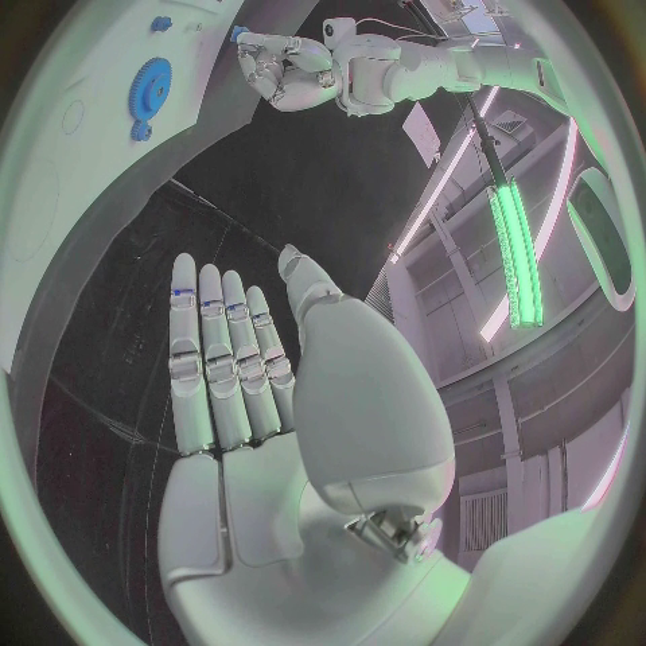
What's the distance from my viewpoint to the point at (x=303, y=155)? Tell me briefly. 30.6 in from the camera.
What's the as-the-crow-flies distance from the point at (x=319, y=194) to the point at (x=467, y=443)? Tell me briefly. roughly 93.4 in
How long would a straight line from the point at (x=439, y=346) to the point at (x=230, y=181) be? Answer in a sentence. The distance is about 114.1 in.
Camera-to-point at (x=439, y=346) range? Answer in a sentence. I'd estimate 92.4 in.
Are the camera and the point at (x=272, y=283) separated by more than 70 in? (Y/N) N
